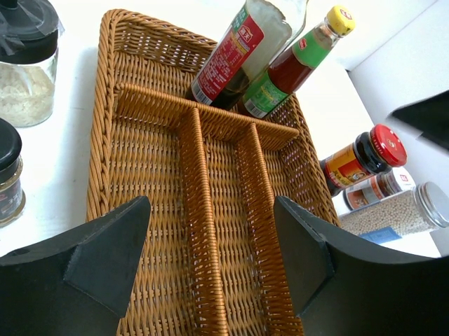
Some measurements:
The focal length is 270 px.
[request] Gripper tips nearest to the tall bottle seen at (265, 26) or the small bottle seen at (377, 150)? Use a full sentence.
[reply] From the fingertips, the nearer of the tall bottle seen at (265, 26) and the small bottle seen at (377, 150) is the tall bottle.
